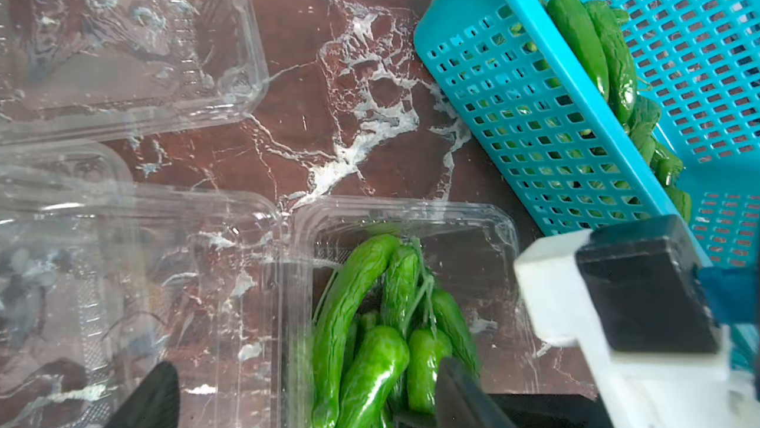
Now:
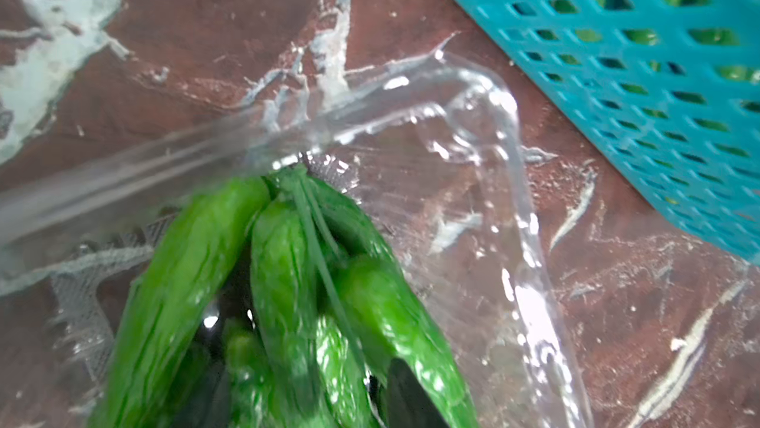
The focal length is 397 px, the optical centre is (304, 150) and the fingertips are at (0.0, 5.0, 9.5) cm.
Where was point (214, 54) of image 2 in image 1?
[392, 190]
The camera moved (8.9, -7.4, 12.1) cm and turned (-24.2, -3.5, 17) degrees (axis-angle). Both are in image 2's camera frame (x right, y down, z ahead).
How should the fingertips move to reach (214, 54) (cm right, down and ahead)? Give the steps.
Match in image 1: (392, 190)
Lens distortion: small
Corrected for the turn = (392, 190) rotated by (24.2, 3.5, -17) degrees = (407, -15)
Parallax in x = 407 - 214 = 193 px
Pixels from centre = 407 - 304 = 103 px
Depth = (focal length * move right - pixels from centre * move ahead) / parallax = (397 * 8.9 - 103 * 12.1) / 193 = (3533.3 - 1246.3) / 193 = 2287 / 193 = 11.8 cm
Right of the camera: about -2.7 cm
Down from the camera: about -2.7 cm
Offset = (right, down, depth) - fingertips = (-2.7, -2.7, 11.8) - (0.0, 5.0, 9.5) = (-2.7, -7.7, 2.3) cm
Would the fingertips close on that exact spot? no
